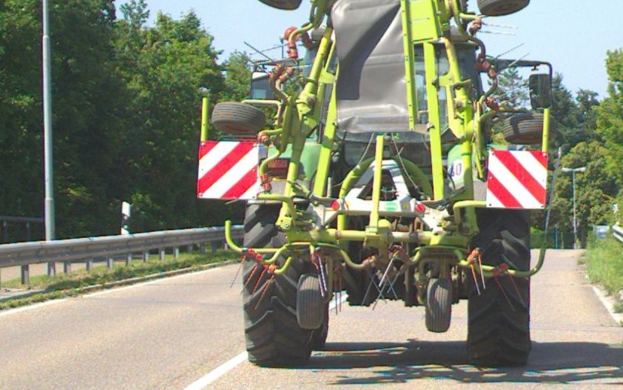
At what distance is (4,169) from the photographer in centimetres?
5795

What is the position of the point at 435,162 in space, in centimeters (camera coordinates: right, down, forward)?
(99, -26, 2051)

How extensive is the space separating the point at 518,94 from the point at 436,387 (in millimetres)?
2233

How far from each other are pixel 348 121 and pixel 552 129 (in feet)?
4.94

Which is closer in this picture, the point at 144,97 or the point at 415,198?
the point at 415,198

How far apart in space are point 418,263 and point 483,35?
2.28m

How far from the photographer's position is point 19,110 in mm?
54002

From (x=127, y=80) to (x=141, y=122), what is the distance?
1.85 m

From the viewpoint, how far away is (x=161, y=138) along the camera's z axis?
2975 inches

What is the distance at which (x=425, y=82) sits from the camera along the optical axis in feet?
59.1

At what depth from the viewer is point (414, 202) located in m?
18.8

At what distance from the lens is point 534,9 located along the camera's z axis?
19.1 metres

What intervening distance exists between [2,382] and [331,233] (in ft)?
9.16

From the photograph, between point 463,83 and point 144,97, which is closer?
point 463,83

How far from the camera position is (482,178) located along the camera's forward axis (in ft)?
65.3

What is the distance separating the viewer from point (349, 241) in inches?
734

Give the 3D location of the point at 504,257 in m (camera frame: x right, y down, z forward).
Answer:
(1.36, 0.44, 18.20)

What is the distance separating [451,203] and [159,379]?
258cm

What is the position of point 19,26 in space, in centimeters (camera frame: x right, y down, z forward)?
(-601, -344, 5369)

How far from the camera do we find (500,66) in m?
19.0
